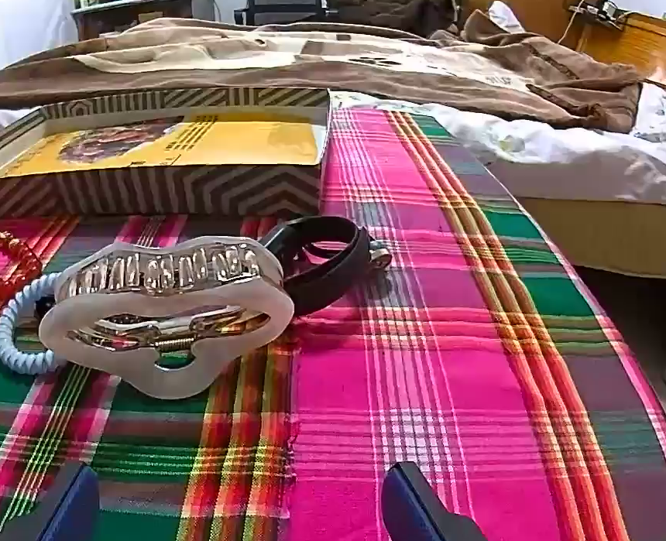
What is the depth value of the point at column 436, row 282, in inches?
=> ~9.6 in
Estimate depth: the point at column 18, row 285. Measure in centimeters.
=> ~21.2 cm
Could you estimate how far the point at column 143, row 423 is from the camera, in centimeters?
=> ~15.4 cm
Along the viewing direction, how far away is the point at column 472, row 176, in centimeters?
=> ~38.1 cm
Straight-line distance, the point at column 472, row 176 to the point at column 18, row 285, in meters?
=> ~0.338 m
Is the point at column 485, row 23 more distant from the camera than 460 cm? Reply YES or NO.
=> NO
